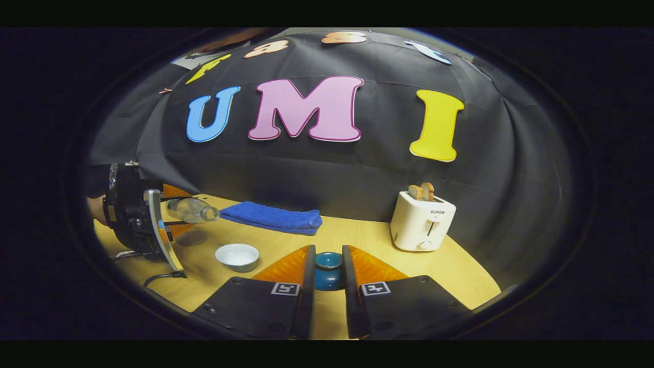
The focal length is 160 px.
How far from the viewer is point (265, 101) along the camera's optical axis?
1.296 feet

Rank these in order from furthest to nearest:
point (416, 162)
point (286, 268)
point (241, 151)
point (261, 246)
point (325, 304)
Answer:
1. point (241, 151)
2. point (416, 162)
3. point (261, 246)
4. point (325, 304)
5. point (286, 268)

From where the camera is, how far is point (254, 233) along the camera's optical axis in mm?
385

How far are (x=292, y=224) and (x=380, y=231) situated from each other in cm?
27.1

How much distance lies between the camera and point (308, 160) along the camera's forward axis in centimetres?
47.4

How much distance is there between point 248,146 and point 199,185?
0.463 metres

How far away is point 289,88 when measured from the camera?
0.368 metres

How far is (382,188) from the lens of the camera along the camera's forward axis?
474 millimetres

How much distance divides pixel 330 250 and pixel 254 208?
13.51 inches

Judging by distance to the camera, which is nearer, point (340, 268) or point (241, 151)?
point (340, 268)

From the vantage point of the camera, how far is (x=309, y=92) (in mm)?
370

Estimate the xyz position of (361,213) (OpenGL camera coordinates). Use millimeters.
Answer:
(120, -69, -528)

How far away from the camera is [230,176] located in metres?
0.551

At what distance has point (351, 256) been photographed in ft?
0.388

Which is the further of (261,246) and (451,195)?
(451,195)

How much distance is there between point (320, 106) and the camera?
389 mm

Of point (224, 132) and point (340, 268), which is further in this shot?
point (224, 132)

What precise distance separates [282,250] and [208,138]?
630mm

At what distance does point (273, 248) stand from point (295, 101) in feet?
1.587

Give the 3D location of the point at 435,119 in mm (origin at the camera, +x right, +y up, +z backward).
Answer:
(346, 277, -327)

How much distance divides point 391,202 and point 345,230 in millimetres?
187

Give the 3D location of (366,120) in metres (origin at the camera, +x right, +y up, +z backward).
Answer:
(0.113, 0.249, -0.389)

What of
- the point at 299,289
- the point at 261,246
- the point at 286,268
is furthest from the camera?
the point at 261,246
